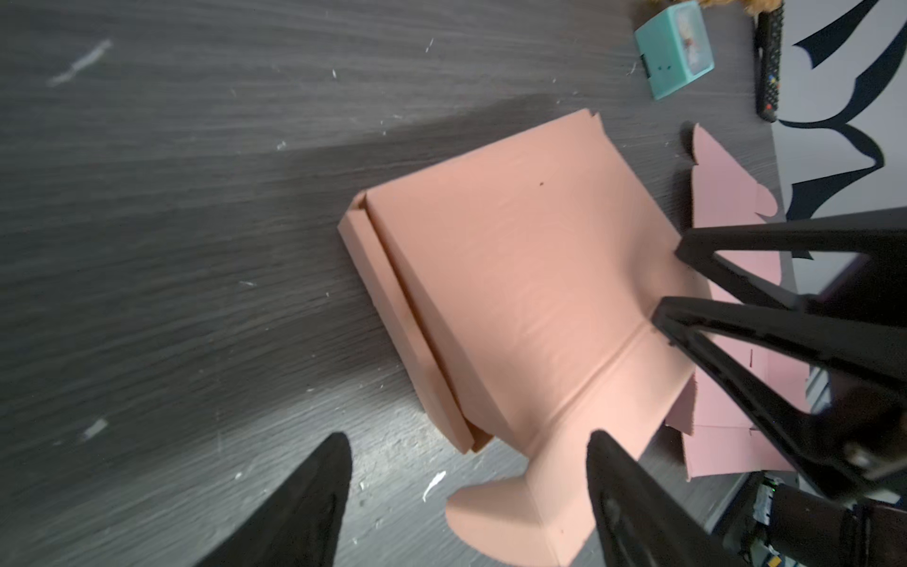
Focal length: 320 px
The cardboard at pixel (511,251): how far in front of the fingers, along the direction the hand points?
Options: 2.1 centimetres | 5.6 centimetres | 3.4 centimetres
5.6 centimetres
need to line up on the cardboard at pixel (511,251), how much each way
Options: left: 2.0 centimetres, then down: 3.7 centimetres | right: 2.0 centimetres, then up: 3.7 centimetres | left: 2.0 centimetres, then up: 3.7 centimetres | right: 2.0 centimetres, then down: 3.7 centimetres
right: 2.0 centimetres, then up: 3.7 centimetres
